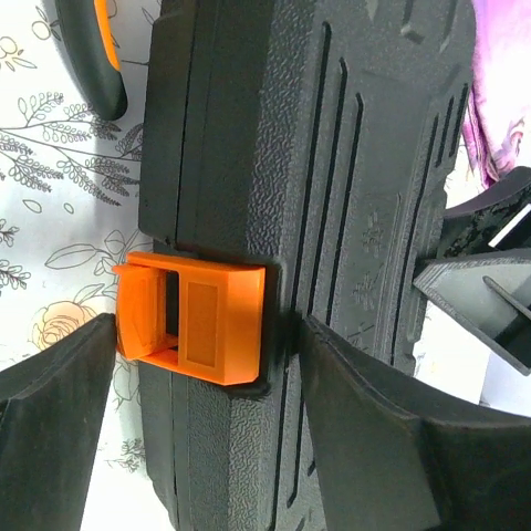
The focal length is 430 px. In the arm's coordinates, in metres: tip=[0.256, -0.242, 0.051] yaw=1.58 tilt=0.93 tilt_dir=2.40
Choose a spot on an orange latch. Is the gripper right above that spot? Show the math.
Orange latch: pixel (216, 349)
Where the gripper would land: (204, 324)
Error right in the picture ≈ -0.014 m (as if seen from straight overhead; perspective puts the point's pixel right of the landing spot)
Error up in the picture ≈ 0.002 m
Picture right, in the arm's axes = (cos(yaw), sin(yaw)) = (cos(1.58), sin(1.58)) = (-0.009, 1.000)
Picture up, in the arm's axes = (-sin(yaw), cos(yaw)) = (-1.000, -0.009)
Move = error right × picture right + error up × picture up = -0.014 × (-0.009, 1.000) + 0.002 × (-1.000, -0.009) = (-0.002, -0.014) m
Goal = tip + move = (0.256, -0.242) + (-0.002, -0.014) = (0.254, -0.256) m
Distance to move = √((-0.002)² + (-0.014)²) = 0.014 m
Lined up (within 0.02 m)? 0.014 < 0.02, so yes
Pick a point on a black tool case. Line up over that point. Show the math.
Black tool case: pixel (304, 118)
Where the gripper would land: (204, 324)
Error right in the picture ≈ 0.010 m
Error up in the picture ≈ 0.066 m
Picture right, in the arm's axes = (cos(yaw), sin(yaw)) = (cos(1.58), sin(1.58)) = (-0.009, 1.000)
Picture up, in the arm's axes = (-sin(yaw), cos(yaw)) = (-1.000, -0.009)
Move = error right × picture right + error up × picture up = 0.010 × (-0.009, 1.000) + 0.066 × (-1.000, -0.009) = (-0.066, 0.009) m
Goal = tip + move = (0.256, -0.242) + (-0.066, 0.009) = (0.190, -0.233) m
Distance to move = √((-0.066)² + 0.009²) = 0.067 m
Already lined up (within 0.02 m)? 0.067 ≥ 0.02, so no
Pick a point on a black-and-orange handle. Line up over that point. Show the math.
Black-and-orange handle: pixel (85, 30)
Where the gripper would land: (204, 324)
Error right in the picture ≈ -0.019 m
Error up in the picture ≈ 0.096 m
Picture right, in the arm's axes = (cos(yaw), sin(yaw)) = (cos(1.58), sin(1.58)) = (-0.009, 1.000)
Picture up, in the arm's axes = (-sin(yaw), cos(yaw)) = (-1.000, -0.009)
Move = error right × picture right + error up × picture up = -0.019 × (-0.009, 1.000) + 0.096 × (-1.000, -0.009) = (-0.096, -0.020) m
Goal = tip + move = (0.256, -0.242) + (-0.096, -0.020) = (0.160, -0.262) m
Distance to move = √((-0.096)² + (-0.020)²) = 0.098 m
Already lined up (within 0.02 m)? 0.098 ≥ 0.02, so no
